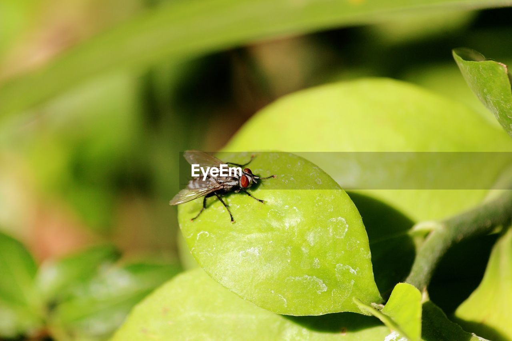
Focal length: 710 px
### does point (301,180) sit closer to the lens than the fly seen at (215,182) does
Yes.

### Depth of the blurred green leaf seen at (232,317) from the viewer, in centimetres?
7.7

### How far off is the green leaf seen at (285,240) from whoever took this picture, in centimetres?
7.0

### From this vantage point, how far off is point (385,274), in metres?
0.077

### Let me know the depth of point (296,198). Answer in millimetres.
72

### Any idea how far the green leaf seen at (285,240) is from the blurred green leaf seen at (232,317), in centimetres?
1.2

